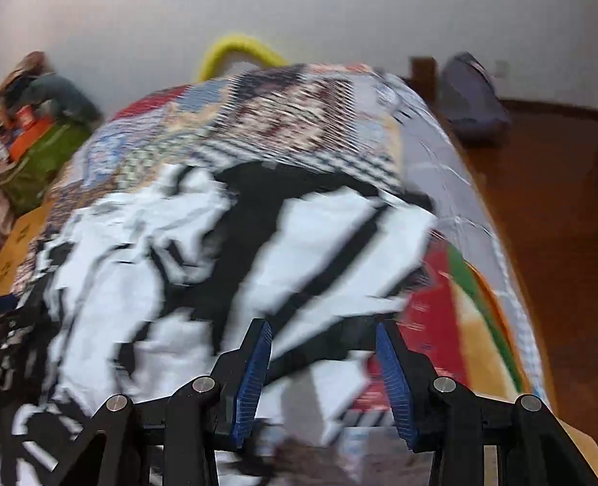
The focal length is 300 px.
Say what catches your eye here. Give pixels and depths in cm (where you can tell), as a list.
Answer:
- wooden floor (547, 205): 83.7 cm
- grey bag (472, 95): 94.8 cm
- colourful mat (466, 316)

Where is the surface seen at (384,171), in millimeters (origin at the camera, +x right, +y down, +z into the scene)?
(98, -83, 330)

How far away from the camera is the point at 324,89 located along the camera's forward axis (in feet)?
1.54

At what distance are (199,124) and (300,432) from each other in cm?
54.8

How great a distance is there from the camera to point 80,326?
19.8 centimetres

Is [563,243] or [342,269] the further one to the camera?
[563,243]

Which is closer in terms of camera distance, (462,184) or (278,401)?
(278,401)

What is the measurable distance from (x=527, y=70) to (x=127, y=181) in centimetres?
179.2

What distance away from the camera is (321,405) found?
0.447 ft

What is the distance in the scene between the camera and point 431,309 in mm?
150

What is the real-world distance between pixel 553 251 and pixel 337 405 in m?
1.02

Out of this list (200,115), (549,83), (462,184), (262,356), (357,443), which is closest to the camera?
(262,356)

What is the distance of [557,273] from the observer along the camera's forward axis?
685 millimetres

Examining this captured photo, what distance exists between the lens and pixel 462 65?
1013mm

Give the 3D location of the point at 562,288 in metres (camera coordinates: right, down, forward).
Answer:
(0.816, 0.134, 0.651)

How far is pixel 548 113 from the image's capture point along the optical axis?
1170mm

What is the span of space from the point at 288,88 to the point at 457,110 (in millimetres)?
829

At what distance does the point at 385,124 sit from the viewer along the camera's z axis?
0.40m
